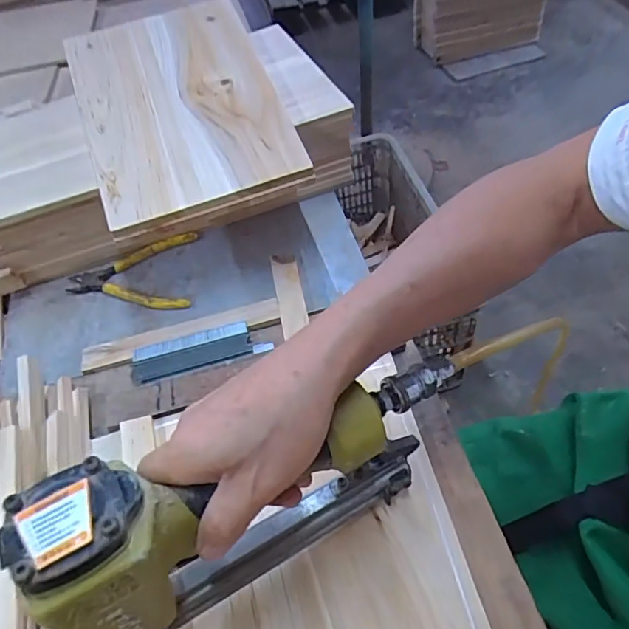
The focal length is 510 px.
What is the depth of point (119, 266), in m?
0.570
